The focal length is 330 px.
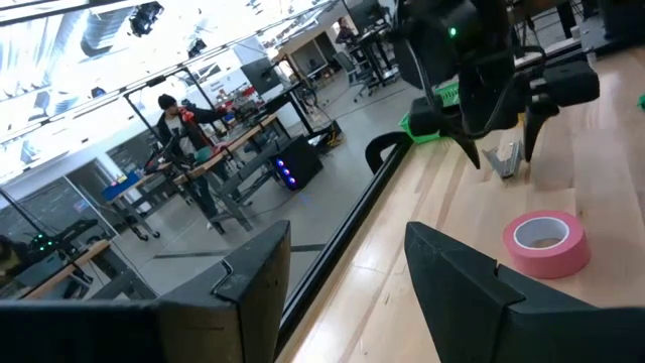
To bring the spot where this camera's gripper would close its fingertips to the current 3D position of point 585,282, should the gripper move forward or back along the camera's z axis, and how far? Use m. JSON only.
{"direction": "forward", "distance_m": 0.136}

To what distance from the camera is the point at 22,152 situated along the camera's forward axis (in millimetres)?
3553

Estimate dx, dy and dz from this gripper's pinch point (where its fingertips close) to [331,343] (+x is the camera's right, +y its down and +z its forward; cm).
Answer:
(-0.4, 14.6, 22.7)

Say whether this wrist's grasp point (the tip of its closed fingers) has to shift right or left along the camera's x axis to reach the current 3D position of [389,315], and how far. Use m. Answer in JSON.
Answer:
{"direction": "right", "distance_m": 0.054}

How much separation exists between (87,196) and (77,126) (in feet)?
3.05

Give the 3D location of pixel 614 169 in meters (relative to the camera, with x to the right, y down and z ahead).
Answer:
(0.286, -0.014, 0.319)

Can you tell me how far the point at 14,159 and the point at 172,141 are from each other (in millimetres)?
2034

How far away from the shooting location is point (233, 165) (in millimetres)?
3155

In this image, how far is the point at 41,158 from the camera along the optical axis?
3.59 m

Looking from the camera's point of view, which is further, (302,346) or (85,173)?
(85,173)

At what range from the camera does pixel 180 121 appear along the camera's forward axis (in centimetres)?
303.5

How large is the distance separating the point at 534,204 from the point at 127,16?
4.75m

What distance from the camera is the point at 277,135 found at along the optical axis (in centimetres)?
359.2

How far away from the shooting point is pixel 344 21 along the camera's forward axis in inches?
171.30

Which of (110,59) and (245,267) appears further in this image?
(110,59)

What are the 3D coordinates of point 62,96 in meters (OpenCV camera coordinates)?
(-3.111, -1.042, 3.833)

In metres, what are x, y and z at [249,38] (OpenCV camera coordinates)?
(-1.013, -1.951, 4.368)

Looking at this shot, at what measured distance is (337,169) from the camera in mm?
3347

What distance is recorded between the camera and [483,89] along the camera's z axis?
0.32 meters

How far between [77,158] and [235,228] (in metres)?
2.00

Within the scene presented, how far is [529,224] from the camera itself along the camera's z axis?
297mm

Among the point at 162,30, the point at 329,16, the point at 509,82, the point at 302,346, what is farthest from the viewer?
the point at 329,16

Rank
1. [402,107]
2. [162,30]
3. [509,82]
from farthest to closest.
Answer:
[162,30] > [402,107] > [509,82]

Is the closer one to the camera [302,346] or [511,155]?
[302,346]

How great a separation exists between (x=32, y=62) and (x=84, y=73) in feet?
1.50

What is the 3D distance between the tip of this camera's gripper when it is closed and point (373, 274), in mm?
298

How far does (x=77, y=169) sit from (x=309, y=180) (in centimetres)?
257.9
